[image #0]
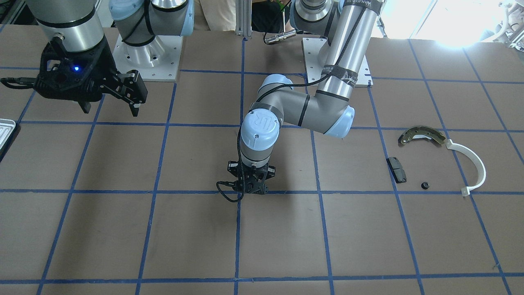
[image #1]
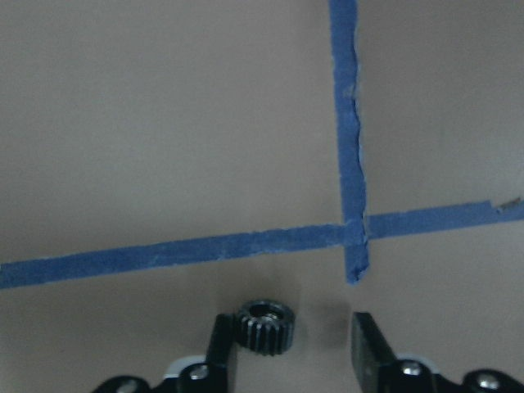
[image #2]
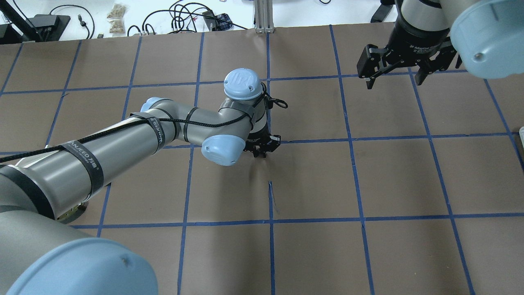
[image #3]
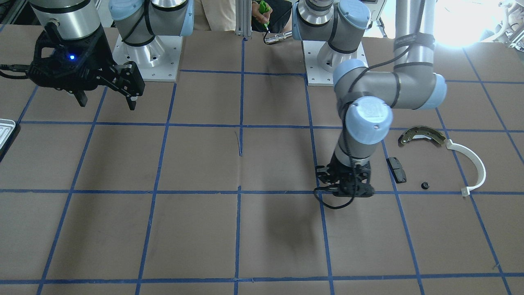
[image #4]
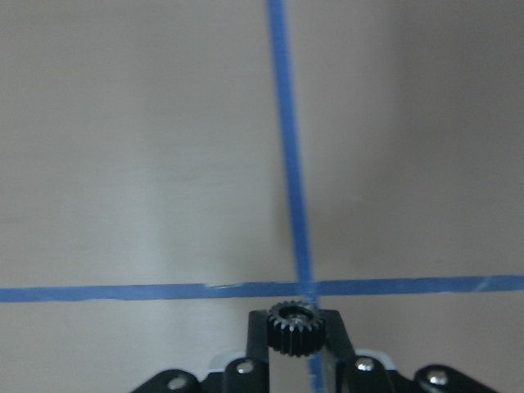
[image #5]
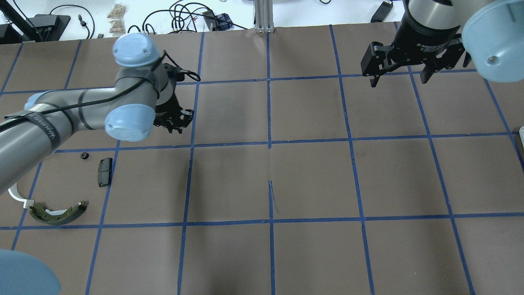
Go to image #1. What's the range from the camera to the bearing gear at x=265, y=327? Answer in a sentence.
That's 6 inches.
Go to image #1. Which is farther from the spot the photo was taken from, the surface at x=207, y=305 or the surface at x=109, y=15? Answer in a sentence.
The surface at x=207, y=305 is further away.
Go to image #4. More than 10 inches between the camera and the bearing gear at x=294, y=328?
No.
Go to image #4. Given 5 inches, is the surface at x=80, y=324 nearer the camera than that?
No.
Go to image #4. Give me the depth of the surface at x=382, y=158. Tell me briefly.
Roughly 9 inches.
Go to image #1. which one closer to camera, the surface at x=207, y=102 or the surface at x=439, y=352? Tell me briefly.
The surface at x=207, y=102.
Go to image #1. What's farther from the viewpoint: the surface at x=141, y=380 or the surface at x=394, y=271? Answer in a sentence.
My answer is the surface at x=394, y=271.
